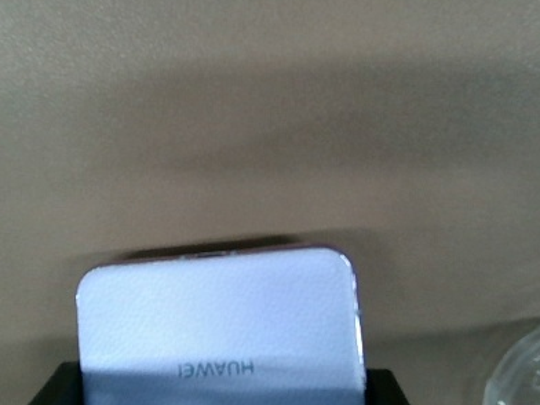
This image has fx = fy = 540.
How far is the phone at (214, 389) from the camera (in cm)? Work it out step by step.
Physical size ≈ 7.4 cm
Edges: (84, 397), (364, 380)
Size in pixels = √((364 − 84)² + (397 − 380)²) = 281 px
Depth = focal length × physical size ÷ size in pixels = 540 × 7.4 ÷ 281 = 14.2 cm
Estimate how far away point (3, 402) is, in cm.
16.9
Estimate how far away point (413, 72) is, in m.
0.156
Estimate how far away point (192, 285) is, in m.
0.141
